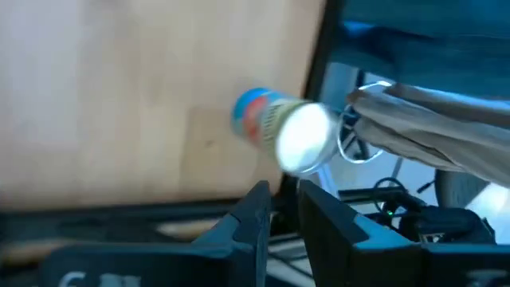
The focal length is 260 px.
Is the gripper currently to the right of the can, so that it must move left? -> no
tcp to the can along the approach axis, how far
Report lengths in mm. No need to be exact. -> 108
